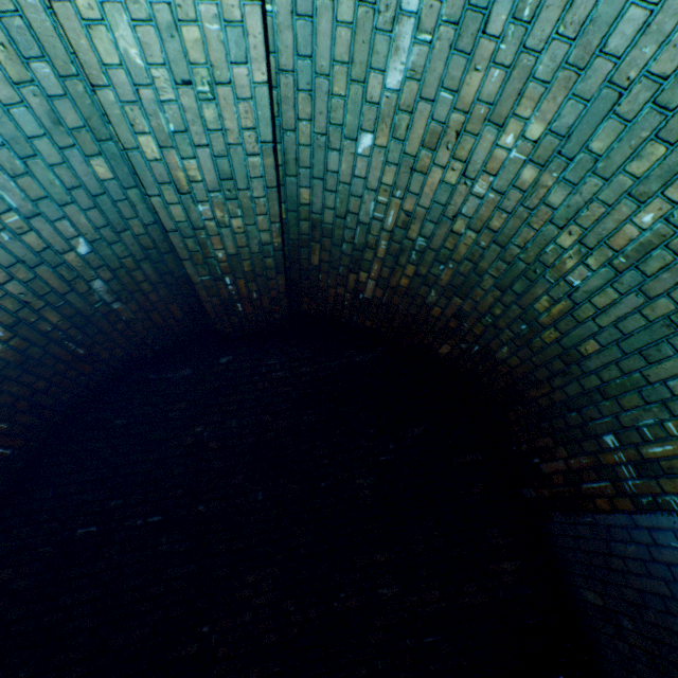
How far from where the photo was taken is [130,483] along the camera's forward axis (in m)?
3.12

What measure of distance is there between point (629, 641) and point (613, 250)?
8.63 ft

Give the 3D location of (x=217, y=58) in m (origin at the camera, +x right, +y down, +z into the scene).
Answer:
(-0.56, -1.30, 1.57)

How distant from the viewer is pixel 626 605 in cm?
228

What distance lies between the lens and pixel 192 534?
3.06 meters

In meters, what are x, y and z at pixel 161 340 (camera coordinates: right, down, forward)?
(-1.89, 0.02, 3.60)

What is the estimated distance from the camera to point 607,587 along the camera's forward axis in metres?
2.41

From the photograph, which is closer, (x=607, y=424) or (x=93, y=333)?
(x=607, y=424)

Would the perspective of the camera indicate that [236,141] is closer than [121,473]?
Yes

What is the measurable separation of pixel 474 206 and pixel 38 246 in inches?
108

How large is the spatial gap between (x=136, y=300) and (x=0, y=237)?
41.5 inches

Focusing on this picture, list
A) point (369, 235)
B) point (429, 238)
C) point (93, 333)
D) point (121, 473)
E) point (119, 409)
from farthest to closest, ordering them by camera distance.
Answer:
point (119, 409)
point (121, 473)
point (93, 333)
point (369, 235)
point (429, 238)

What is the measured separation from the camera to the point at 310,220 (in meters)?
2.68

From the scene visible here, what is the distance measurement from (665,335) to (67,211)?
135 inches

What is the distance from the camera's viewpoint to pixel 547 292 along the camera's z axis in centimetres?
217

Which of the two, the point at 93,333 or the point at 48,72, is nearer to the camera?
the point at 48,72

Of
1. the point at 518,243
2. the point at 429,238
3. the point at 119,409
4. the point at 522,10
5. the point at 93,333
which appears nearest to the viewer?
the point at 522,10

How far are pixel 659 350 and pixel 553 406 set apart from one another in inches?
35.5

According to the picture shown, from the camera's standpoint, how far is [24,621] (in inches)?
99.9

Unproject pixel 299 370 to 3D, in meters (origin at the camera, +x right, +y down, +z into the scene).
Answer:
(-0.45, 0.36, 3.85)

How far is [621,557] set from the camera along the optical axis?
226cm

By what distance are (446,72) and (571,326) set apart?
5.32 ft

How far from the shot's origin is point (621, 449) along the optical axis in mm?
2109
